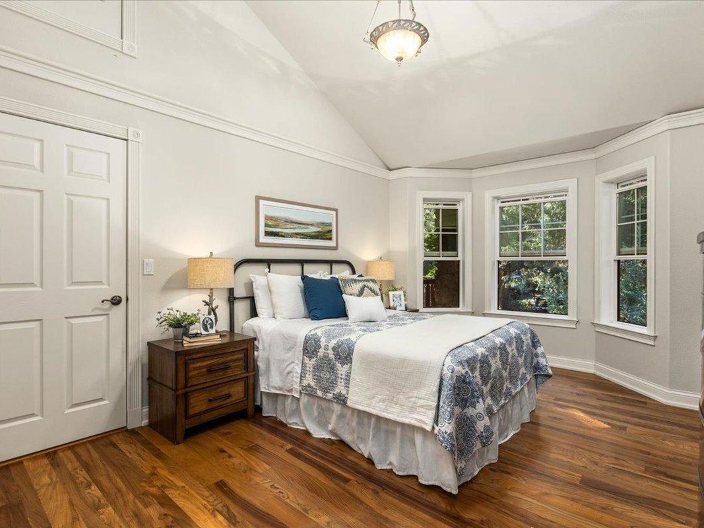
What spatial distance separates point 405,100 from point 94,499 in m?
4.19

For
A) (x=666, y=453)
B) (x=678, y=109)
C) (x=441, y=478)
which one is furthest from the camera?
(x=678, y=109)

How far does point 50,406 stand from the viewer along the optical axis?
2590mm

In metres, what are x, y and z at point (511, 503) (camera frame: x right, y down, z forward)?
(0.83, 1.25, 1.94)

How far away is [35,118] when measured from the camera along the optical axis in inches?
100.0

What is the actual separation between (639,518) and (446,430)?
3.32 feet

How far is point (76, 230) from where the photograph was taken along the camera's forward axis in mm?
2706

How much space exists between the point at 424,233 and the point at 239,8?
3.32 m

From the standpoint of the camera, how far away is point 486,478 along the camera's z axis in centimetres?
217

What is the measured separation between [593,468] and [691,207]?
8.31 feet

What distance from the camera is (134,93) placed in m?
2.94

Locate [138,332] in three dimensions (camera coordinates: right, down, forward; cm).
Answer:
(-164, 52, 296)

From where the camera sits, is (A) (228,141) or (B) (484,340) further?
(A) (228,141)

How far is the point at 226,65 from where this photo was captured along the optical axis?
3540 millimetres

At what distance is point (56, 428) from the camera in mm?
2613

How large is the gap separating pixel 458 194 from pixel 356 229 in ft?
5.04

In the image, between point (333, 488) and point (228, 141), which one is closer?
point (333, 488)

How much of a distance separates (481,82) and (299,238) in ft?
7.95

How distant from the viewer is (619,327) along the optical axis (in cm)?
388

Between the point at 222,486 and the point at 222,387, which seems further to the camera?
the point at 222,387

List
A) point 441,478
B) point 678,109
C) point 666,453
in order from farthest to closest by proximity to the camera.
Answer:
1. point 678,109
2. point 666,453
3. point 441,478

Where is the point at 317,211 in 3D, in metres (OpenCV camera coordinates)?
(-0.39, -0.60, 4.37)

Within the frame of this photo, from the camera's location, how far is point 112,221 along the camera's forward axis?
2843 millimetres
